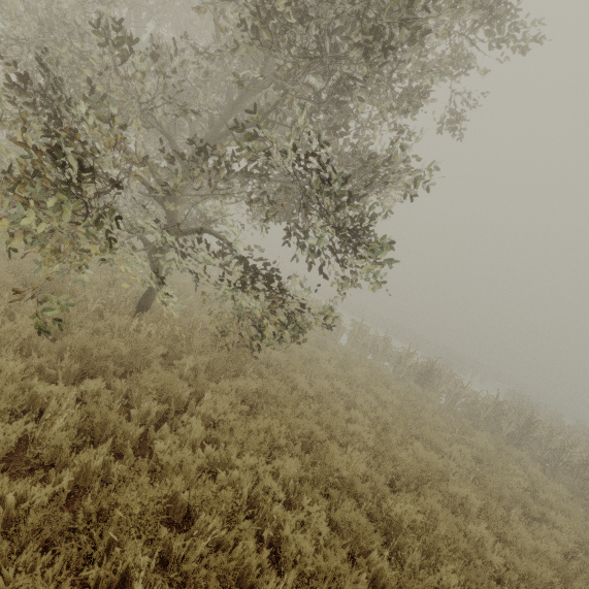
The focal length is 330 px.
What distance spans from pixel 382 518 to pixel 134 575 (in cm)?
399

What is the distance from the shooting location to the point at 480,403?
15763mm

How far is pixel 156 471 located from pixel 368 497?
132 inches

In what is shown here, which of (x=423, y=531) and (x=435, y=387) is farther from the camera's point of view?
(x=435, y=387)

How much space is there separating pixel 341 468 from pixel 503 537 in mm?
3587

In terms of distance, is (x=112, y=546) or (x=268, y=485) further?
(x=268, y=485)

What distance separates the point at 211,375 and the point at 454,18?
7.03 metres

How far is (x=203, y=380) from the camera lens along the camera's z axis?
6.16 m

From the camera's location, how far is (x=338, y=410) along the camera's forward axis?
791 cm

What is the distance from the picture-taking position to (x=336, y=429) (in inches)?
276

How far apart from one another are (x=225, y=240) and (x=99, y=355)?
10.6 ft

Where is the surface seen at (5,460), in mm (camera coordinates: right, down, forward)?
(-3003, 1725, 3340)

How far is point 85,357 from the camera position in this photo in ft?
16.5

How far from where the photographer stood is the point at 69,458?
340cm

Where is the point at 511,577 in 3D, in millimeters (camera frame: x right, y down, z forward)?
(3221, 4218, 5177)

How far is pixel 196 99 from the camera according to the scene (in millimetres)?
7547

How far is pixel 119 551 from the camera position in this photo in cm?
272

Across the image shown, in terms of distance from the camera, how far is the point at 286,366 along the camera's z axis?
30.9 feet

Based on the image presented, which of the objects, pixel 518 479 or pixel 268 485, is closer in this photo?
pixel 268 485

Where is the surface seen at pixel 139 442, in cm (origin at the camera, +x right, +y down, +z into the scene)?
(-214, 203, 451)

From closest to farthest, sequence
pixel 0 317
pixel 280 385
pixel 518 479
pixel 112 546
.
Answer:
pixel 112 546
pixel 0 317
pixel 280 385
pixel 518 479

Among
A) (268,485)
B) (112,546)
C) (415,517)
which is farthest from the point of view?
(415,517)
